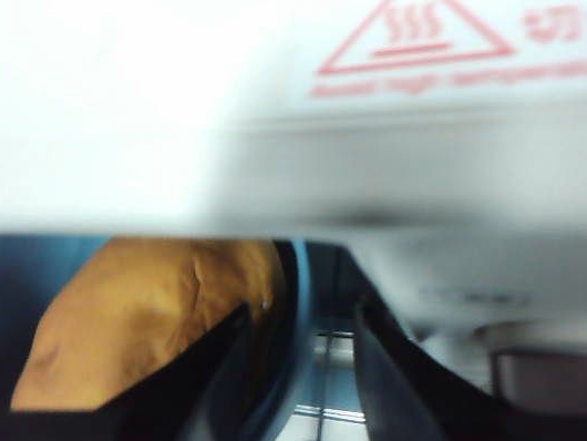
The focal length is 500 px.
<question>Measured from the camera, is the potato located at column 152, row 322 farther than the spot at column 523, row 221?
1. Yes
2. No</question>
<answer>1. Yes</answer>
